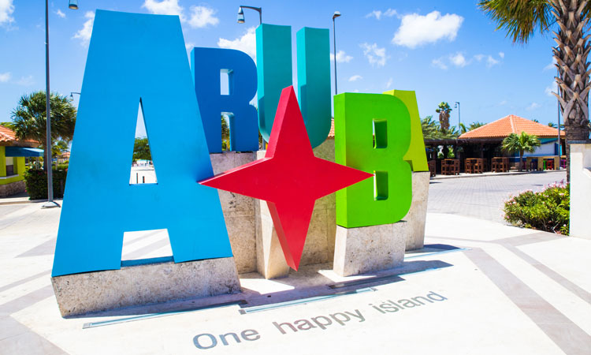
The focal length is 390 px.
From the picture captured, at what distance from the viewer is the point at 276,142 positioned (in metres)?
6.63

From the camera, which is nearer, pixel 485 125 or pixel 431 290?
pixel 431 290

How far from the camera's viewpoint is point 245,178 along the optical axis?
21.4ft

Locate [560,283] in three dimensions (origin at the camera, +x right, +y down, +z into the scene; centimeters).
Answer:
(480, 192, 703)

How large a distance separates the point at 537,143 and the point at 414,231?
116ft

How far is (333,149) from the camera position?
8734mm

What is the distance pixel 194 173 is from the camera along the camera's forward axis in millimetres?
6754

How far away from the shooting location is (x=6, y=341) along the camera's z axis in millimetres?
5246

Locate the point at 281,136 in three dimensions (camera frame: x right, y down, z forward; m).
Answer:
(-0.24, -0.71, 6.62)

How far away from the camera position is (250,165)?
6.57 m

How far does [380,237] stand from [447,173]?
31423mm

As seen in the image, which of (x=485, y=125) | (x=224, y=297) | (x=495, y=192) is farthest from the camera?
(x=485, y=125)

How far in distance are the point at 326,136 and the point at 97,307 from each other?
17.6 ft

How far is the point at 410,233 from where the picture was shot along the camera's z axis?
1002 centimetres

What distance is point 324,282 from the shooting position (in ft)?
24.7

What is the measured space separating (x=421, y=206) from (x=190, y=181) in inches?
246

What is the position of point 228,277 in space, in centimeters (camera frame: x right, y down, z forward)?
(-119, 178, 693)

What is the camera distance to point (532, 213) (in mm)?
12016

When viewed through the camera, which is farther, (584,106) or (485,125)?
(485,125)

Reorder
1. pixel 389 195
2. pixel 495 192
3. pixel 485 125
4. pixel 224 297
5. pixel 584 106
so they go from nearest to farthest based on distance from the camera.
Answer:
1. pixel 224 297
2. pixel 389 195
3. pixel 584 106
4. pixel 495 192
5. pixel 485 125

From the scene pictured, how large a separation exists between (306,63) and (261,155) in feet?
7.19

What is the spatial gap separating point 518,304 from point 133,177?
38.1 m
